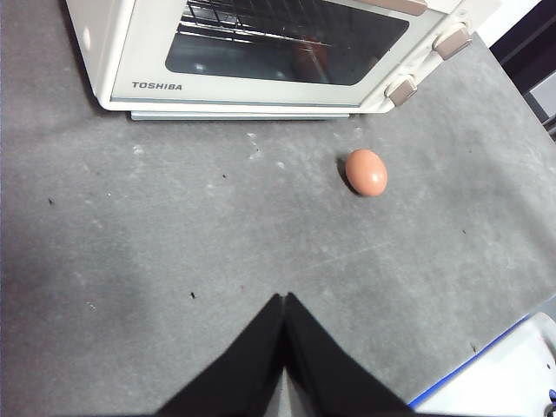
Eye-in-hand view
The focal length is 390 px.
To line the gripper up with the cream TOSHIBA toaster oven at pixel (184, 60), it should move 78 mm left and 71 mm up.
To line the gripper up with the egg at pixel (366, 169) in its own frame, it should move 91 mm right and 44 mm down.
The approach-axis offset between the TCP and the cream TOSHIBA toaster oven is 222 mm.
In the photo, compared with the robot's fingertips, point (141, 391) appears lower.
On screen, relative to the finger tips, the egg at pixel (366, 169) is higher.
